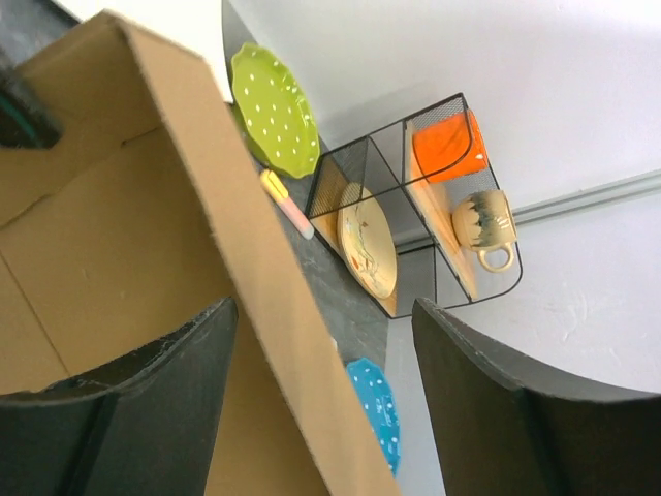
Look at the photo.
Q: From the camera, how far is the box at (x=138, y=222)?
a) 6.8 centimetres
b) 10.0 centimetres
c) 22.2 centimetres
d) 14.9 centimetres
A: c) 22.2 centimetres
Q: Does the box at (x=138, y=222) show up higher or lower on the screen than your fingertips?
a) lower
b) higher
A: b) higher
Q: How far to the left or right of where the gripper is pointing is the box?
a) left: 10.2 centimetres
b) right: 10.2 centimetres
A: a) left: 10.2 centimetres
